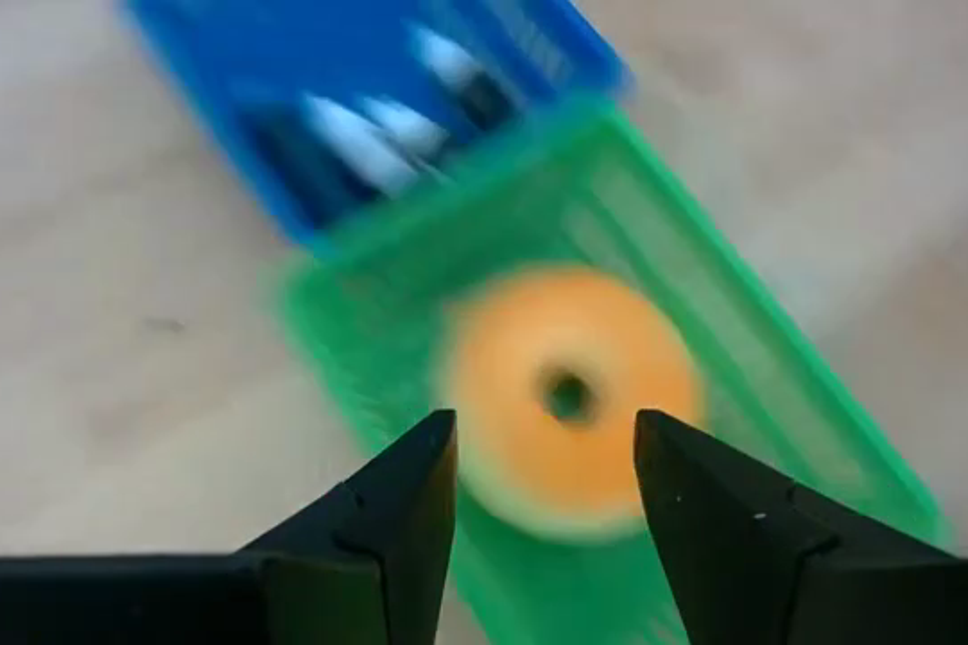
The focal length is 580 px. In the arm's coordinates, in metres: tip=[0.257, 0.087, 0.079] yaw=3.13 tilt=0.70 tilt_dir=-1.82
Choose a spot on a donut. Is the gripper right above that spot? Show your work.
Donut: pixel (567, 395)
Going straight down, the gripper lands at: (493, 459)
Error right in the picture ≈ 0.023 m
Error up in the picture ≈ 0.019 m
Picture right, in the arm's axes = (cos(yaw), sin(yaw)) = (cos(3.13), sin(3.13)) = (-1.000, 0.012)
Picture up, in the arm's axes = (-sin(yaw), cos(yaw)) = (-0.012, -1.000)
Move = error right · picture right + error up · picture up = 0.023 · (-1.000, 0.012) + 0.019 · (-0.012, -1.000) = (-0.023, -0.019) m
Target = tip + move = (0.257, 0.087) + (-0.023, -0.019) = (0.234, 0.068) m
Length of the move = √((-0.023)² + (-0.019)²) = 0.030 m
Lined up (within 0.02 m)? 0.030 ≥ 0.02, so no
